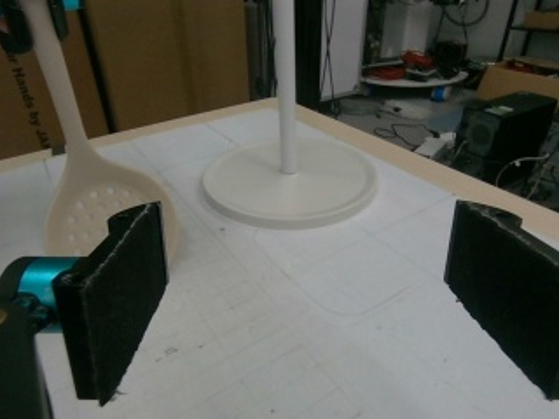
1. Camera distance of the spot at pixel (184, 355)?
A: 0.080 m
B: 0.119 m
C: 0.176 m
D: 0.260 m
D
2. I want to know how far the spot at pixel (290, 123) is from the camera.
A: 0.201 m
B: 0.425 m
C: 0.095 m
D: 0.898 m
B
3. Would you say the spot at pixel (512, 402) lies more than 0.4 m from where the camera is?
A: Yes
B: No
B
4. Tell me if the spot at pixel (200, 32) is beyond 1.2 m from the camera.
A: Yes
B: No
A
